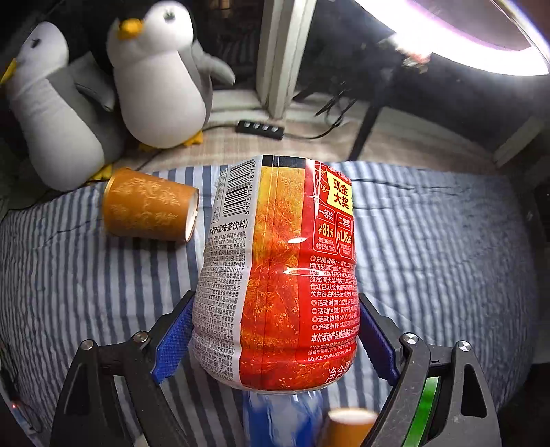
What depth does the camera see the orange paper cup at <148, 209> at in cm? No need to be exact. 16
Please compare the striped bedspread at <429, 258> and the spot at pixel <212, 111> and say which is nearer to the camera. striped bedspread at <429, 258>
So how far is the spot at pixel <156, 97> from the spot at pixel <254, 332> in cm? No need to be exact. 23
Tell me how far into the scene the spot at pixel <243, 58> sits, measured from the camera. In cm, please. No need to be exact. 23
